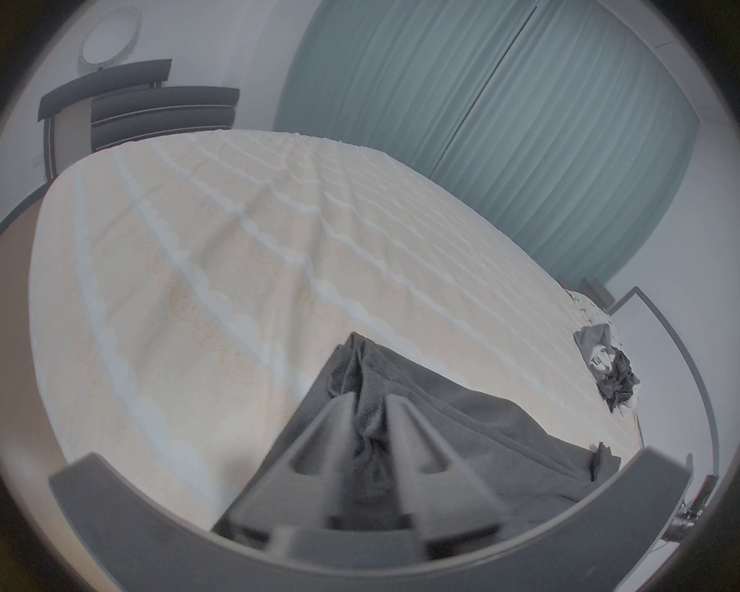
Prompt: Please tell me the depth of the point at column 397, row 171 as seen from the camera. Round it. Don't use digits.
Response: seventy-four centimetres

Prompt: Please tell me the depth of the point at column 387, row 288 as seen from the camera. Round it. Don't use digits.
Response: twenty centimetres

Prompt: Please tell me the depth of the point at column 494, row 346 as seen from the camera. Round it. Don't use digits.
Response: twenty-two centimetres

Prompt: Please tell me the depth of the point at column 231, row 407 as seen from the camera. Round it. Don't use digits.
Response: eight centimetres

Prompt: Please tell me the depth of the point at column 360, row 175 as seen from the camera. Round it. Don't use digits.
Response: forty-five centimetres

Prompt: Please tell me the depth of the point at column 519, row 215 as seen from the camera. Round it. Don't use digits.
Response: one hundred eighteen centimetres

